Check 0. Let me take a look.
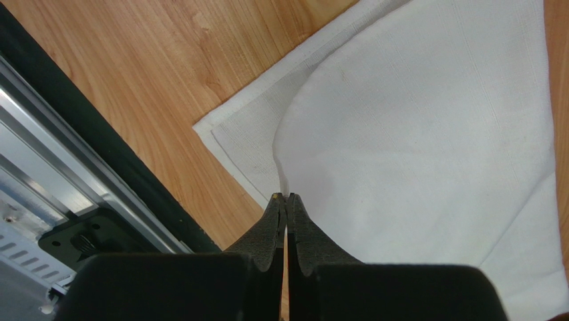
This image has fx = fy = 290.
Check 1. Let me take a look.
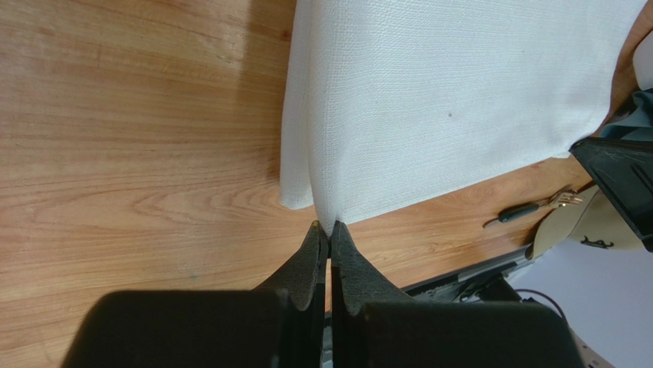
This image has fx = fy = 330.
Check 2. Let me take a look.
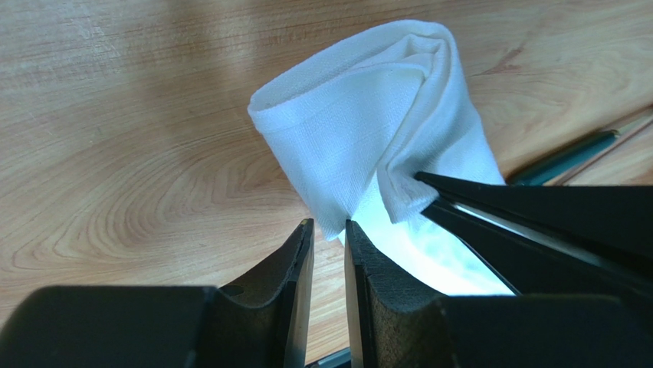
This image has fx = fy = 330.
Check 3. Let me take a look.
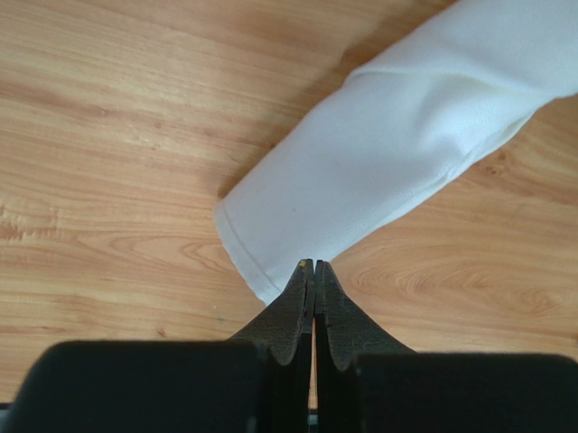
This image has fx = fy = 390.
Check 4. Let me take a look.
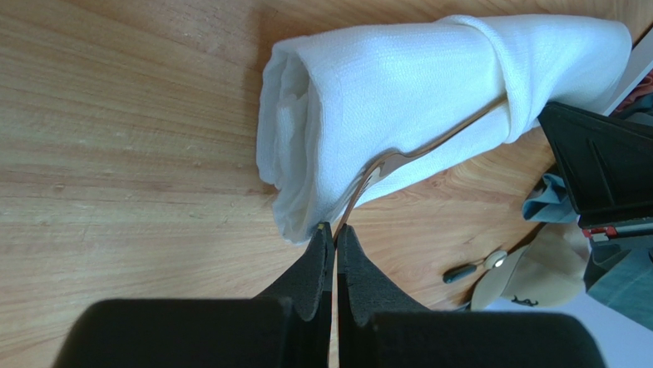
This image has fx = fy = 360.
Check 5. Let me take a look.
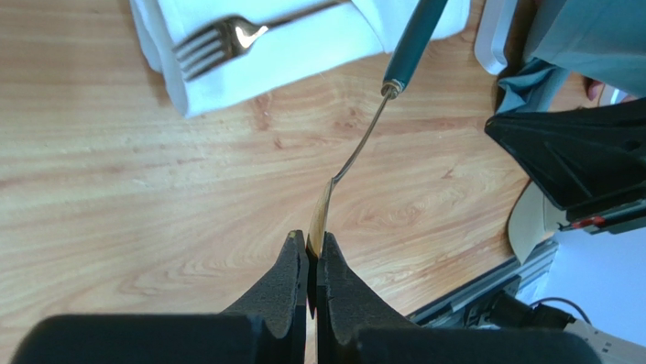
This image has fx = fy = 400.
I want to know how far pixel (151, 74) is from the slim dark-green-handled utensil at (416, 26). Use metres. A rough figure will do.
0.15 meters
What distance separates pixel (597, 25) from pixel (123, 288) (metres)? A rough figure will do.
0.47 meters
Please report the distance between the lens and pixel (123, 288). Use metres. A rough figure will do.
0.26 meters
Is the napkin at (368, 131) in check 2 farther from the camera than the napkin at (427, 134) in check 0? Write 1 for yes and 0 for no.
0
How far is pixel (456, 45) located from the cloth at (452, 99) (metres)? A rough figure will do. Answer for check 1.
0.03 meters
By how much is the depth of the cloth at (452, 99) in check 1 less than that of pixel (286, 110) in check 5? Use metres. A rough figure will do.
0.12 meters
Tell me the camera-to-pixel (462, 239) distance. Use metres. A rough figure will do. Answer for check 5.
0.57 meters
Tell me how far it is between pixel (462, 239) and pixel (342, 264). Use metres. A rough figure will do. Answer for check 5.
0.51 meters
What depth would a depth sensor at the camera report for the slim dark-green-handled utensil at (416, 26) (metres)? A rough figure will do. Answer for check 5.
0.18 meters
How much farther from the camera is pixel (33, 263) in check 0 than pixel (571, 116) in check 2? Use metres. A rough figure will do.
0.05 meters
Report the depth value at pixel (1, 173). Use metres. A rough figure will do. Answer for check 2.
0.11 meters
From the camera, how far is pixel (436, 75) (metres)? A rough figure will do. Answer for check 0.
0.21 meters
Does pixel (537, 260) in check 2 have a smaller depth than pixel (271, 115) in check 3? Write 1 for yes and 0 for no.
1
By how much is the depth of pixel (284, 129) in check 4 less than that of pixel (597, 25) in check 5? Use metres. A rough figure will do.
0.26 meters
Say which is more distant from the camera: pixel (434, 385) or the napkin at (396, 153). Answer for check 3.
the napkin at (396, 153)
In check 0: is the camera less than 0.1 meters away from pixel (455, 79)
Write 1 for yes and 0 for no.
0
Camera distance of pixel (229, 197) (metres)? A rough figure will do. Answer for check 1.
0.16 meters
